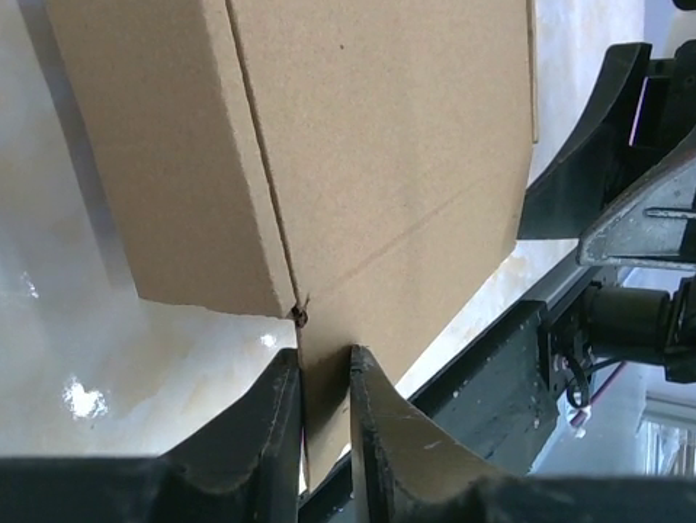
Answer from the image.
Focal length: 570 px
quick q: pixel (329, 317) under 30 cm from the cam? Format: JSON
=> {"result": true}
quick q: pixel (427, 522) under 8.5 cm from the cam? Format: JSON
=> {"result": true}
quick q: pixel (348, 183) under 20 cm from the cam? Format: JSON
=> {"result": true}
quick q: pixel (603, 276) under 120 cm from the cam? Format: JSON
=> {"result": true}
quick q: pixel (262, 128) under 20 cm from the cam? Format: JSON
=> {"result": true}
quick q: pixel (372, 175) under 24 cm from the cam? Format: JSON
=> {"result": true}
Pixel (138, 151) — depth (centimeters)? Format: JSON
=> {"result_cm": 11.7}
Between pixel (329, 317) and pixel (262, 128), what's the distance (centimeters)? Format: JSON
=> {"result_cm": 4.6}
